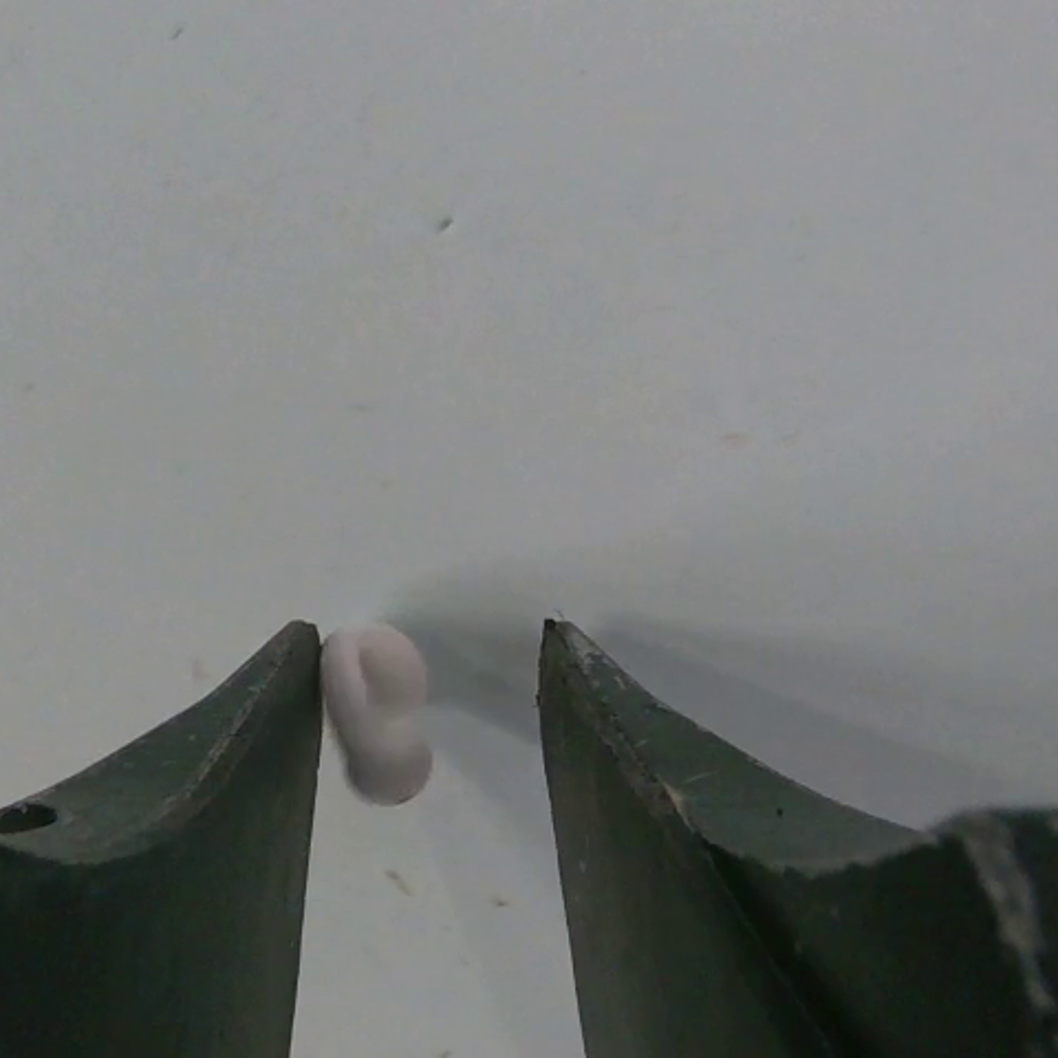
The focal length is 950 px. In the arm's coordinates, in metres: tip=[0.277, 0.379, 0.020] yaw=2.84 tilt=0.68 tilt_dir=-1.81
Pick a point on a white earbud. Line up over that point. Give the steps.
White earbud: pixel (375, 682)
Where the gripper would land: (432, 630)
Offset right in the image ≈ -0.010 m
Offset up in the image ≈ -0.009 m
Image right, in the arm's axes = (cos(yaw), sin(yaw)) = (cos(2.84), sin(2.84)) = (-0.955, 0.297)
Image up, in the arm's axes = (-sin(yaw), cos(yaw)) = (-0.297, -0.955)
Move = offset right × image right + offset up × image up = -0.010 × (-0.955, 0.297) + (-0.009) × (-0.297, -0.955) = (0.012, 0.006) m
Target = tip + move = (0.277, 0.379) + (0.012, 0.006) = (0.289, 0.385) m
Length of the move = √(0.012² + 0.006²) = 0.013 m
Lined up to begin with (within 0.02 m)? 0.013 < 0.02, so yes
